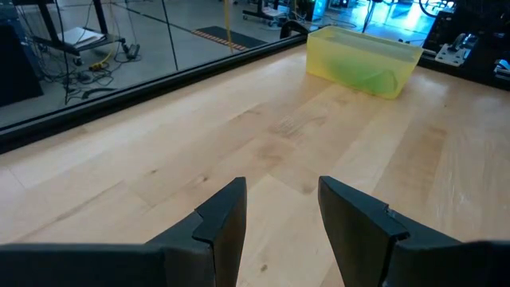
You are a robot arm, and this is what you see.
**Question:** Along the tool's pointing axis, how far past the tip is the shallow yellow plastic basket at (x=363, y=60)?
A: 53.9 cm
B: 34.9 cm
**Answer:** B

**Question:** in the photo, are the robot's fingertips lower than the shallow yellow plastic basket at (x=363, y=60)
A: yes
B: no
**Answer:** A

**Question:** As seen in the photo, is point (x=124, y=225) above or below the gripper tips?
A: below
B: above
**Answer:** A

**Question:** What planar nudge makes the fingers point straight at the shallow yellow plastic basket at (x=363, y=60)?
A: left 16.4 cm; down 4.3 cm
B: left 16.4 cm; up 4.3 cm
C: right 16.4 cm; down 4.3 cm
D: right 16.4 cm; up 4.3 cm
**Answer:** D

